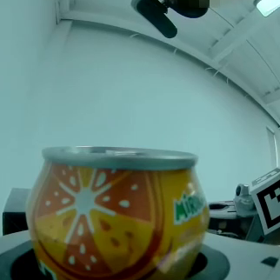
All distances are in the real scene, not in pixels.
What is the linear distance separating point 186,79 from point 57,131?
1.514 meters

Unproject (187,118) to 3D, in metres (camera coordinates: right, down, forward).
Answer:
(0.499, -0.227, 1.405)

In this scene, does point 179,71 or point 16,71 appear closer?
point 16,71

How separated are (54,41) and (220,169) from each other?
7.250 ft

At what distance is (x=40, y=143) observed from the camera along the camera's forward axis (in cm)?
72.3

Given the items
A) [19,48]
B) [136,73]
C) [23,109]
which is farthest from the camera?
[136,73]

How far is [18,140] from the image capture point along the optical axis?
0.634m

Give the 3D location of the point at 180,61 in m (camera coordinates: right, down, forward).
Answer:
(0.539, -0.996, 1.605)

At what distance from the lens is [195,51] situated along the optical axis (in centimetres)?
160.8

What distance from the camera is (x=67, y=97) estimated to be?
906mm

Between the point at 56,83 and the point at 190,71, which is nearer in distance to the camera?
the point at 56,83

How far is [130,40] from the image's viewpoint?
1351 mm

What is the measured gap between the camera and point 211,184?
138.0cm

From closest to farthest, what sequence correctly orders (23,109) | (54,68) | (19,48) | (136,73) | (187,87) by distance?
(19,48) → (23,109) → (54,68) → (136,73) → (187,87)

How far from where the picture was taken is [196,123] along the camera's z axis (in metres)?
1.458

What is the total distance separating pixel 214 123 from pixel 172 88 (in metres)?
0.681

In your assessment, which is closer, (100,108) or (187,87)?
(100,108)

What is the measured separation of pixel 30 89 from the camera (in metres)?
0.738

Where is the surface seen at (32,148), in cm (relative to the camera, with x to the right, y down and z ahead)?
(-70.0, 3.5, 68.1)

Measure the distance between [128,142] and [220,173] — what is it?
1208 mm

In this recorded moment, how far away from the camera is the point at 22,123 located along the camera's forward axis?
668 millimetres

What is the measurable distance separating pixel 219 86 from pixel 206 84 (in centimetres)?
33.4

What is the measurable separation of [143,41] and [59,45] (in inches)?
36.96
